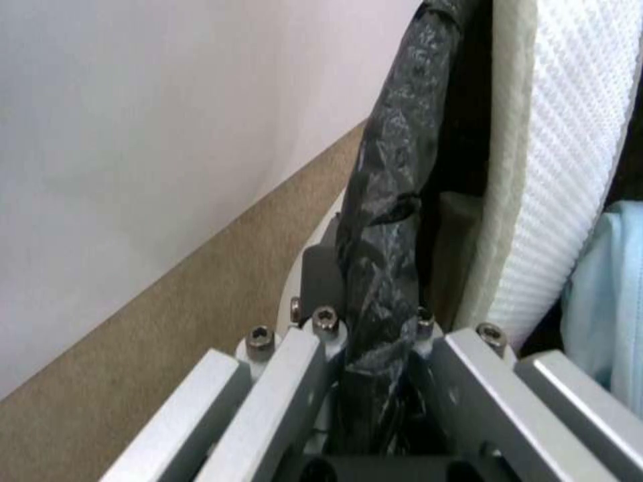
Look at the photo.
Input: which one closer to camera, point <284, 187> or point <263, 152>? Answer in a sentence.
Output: It's point <263, 152>.
